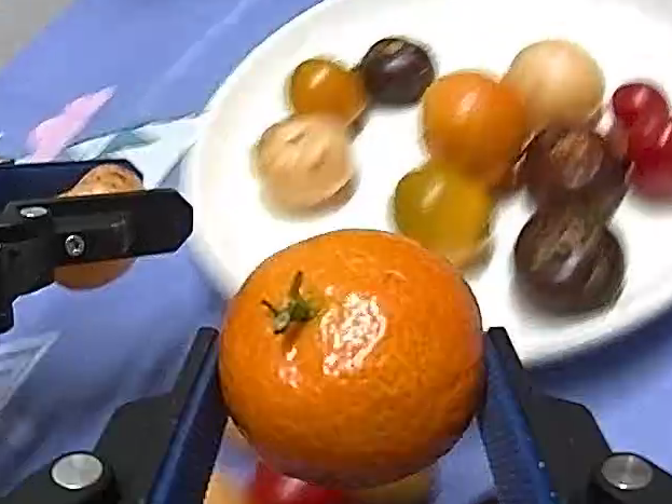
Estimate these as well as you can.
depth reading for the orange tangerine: 9.8 cm
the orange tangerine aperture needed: 4.3 cm
